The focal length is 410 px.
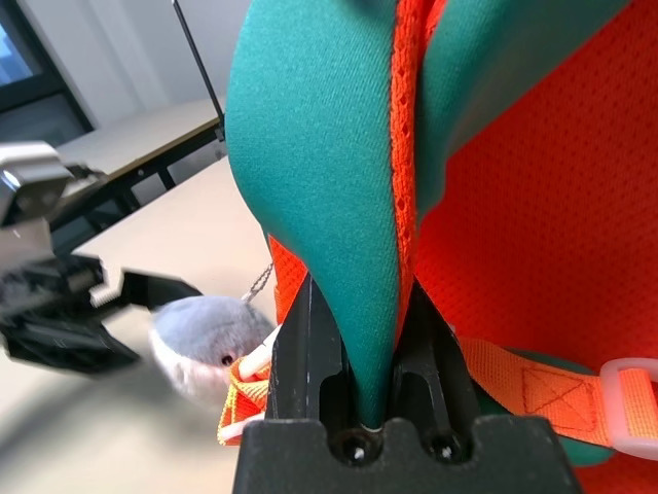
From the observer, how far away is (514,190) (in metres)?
0.12

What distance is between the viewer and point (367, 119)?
0.233ft

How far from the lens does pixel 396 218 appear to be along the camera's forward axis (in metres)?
0.07

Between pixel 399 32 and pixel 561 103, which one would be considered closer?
pixel 399 32

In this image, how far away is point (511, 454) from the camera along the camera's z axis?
61mm

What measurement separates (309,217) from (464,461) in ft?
0.16

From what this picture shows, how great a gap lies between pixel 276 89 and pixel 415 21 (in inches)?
1.12

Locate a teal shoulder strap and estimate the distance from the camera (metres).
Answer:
(339, 206), 0.076 metres

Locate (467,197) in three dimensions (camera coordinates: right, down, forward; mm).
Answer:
(46, -16, 128)

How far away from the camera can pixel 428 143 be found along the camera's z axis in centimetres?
7.3

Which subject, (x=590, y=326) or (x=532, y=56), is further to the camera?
(x=590, y=326)

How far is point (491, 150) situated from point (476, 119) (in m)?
0.04

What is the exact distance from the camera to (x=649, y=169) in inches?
4.30

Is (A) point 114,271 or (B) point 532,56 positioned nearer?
(B) point 532,56

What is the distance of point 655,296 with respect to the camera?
12.3cm

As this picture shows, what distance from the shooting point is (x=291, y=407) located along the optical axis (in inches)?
2.93

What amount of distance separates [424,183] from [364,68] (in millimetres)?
23

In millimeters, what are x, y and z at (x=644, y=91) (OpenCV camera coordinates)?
(82, -40, 103)
